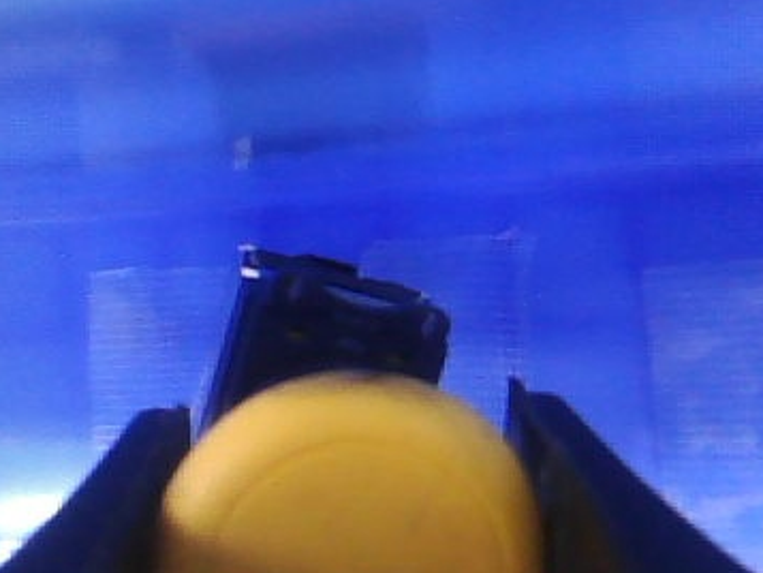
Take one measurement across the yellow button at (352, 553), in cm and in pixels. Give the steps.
True size ~ 3.4 cm
Endpoints: (161, 553), (539, 553)
Size in pixels = 539 - 161 = 378 px
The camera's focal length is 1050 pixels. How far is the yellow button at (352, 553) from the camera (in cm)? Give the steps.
Distance = focal length * true size / size in pixels = 1050 * 3.4 / 378 = 9.4 cm
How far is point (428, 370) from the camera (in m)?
0.134
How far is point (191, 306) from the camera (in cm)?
19.9
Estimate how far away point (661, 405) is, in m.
0.173
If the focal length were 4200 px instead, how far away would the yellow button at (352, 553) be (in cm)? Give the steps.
Distance = focal length * true size / size in pixels = 4200 * 3.4 / 378 = 37.8 cm
